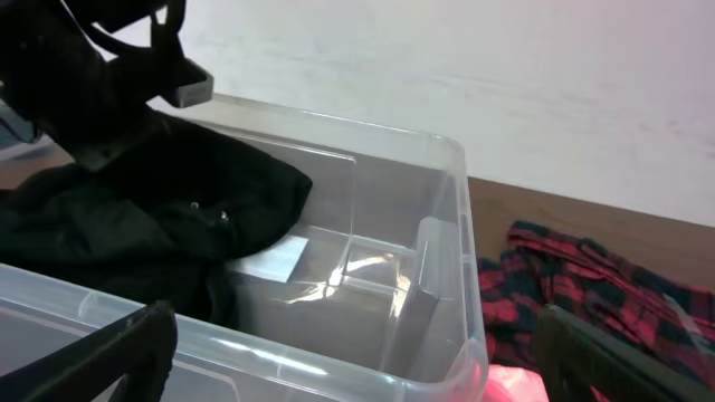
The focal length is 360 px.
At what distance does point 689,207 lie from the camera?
0.545m

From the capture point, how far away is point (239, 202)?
0.310 meters

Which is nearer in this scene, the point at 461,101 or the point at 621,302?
the point at 621,302

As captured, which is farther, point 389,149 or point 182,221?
point 389,149

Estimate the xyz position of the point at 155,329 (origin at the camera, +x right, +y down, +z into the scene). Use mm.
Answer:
(-47, 31, 86)

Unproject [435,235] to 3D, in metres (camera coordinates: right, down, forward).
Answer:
(0.058, 0.026, 0.260)

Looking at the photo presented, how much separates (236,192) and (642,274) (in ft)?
1.322

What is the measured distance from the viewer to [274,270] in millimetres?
335

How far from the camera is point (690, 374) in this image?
262 millimetres

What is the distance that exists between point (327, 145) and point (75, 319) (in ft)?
0.839

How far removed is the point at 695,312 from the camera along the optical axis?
0.335 metres

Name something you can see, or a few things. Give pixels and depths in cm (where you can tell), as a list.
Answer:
- container (448, 223)
- white label (274, 259): 34.8 cm

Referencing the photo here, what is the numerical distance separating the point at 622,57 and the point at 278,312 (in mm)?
541

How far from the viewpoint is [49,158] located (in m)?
0.314

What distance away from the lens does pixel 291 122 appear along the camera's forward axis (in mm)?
361

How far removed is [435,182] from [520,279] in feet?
0.392

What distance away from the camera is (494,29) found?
50.1 cm

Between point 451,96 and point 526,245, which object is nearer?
point 526,245
